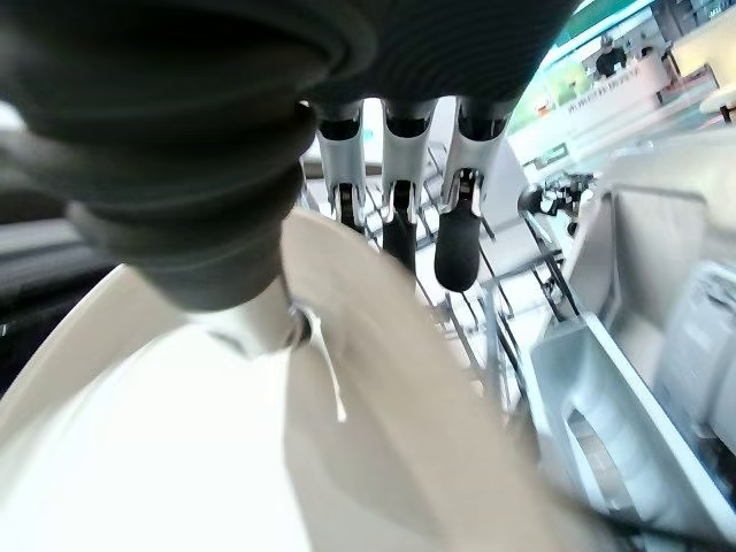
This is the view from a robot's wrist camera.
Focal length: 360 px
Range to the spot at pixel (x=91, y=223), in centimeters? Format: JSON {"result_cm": 5.7}
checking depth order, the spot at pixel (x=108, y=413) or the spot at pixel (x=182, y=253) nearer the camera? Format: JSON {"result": "spot at pixel (x=182, y=253)"}
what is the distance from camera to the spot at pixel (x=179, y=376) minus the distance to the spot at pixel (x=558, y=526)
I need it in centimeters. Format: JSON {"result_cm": 5.6}
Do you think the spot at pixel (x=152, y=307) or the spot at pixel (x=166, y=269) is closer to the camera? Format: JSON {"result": "spot at pixel (x=166, y=269)"}
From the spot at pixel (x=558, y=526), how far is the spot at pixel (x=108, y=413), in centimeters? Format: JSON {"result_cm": 16.5}
